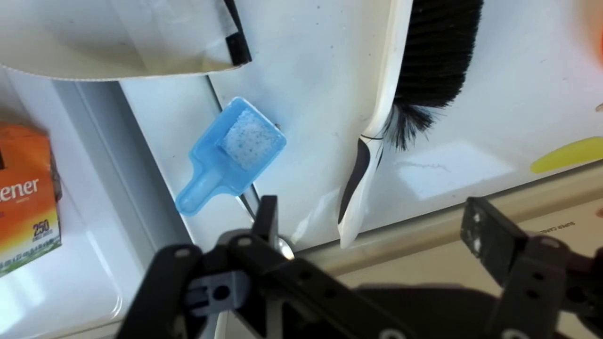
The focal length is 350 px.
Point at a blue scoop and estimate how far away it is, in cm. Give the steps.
Location: (211, 165)
Opposite edges: (197, 142), (248, 187)
Size in pixels = sqrt((248 - 197)**2 + (187 - 142)**2) = 68 px
True size ~ 6.2 cm
Distance = focal length * true size / size in pixels = 350 * 6.2 / 68 = 31.9 cm
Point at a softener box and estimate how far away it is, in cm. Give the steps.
Location: (28, 202)
Opposite edges: (30, 126), (30, 261)
Size in pixels = 261 - 126 = 135 px
True size ~ 13.3 cm
Distance = focal length * true size / size in pixels = 350 * 13.3 / 135 = 34.5 cm
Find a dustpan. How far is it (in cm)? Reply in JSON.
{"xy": [71, 42], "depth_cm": 32.5}
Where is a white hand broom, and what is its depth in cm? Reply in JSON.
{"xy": [385, 96], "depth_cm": 31.5}
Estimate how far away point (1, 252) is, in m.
0.308
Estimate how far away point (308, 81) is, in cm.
33.5
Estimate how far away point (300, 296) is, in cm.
8.4
